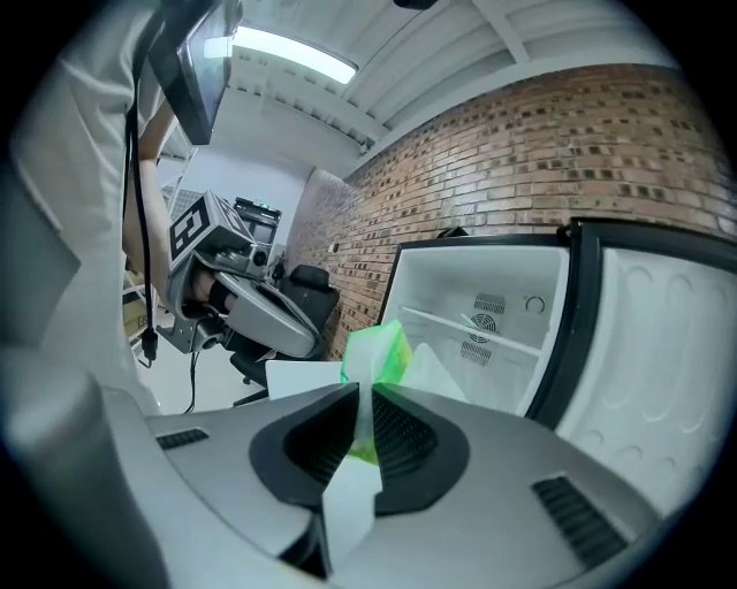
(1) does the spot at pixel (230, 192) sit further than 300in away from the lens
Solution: No
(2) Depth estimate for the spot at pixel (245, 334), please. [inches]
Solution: 4.2in
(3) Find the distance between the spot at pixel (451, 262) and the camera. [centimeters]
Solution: 40.2cm
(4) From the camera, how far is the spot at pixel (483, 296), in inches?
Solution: 17.5in
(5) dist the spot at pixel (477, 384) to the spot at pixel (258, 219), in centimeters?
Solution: 642.8cm
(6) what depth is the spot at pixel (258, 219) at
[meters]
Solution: 4.808m
